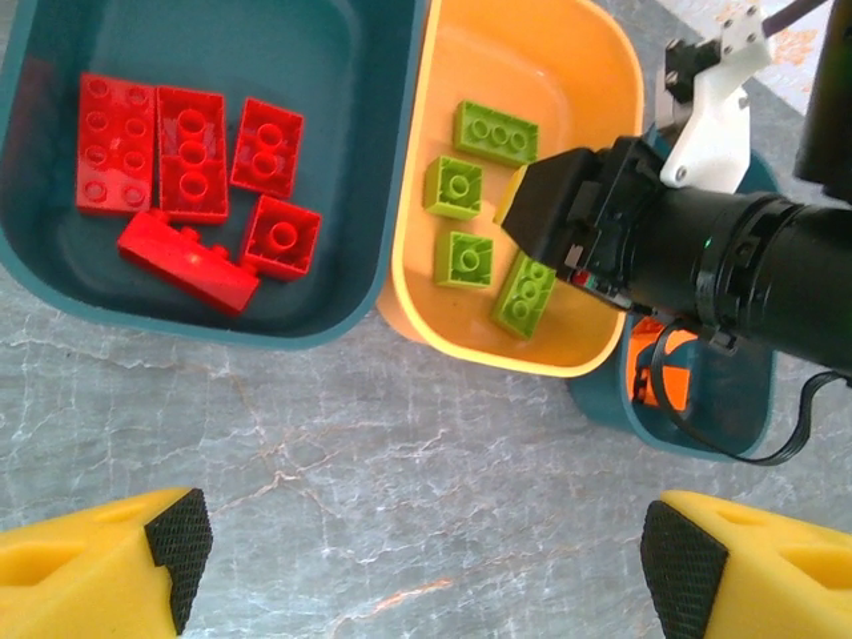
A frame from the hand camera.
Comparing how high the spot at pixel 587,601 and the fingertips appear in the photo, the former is lower.
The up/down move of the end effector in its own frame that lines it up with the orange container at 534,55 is 3.2 inches up.
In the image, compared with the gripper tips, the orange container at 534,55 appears higher.
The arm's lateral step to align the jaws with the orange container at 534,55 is 3.0 inches right.
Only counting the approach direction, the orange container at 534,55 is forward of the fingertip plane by 13.7 inches.
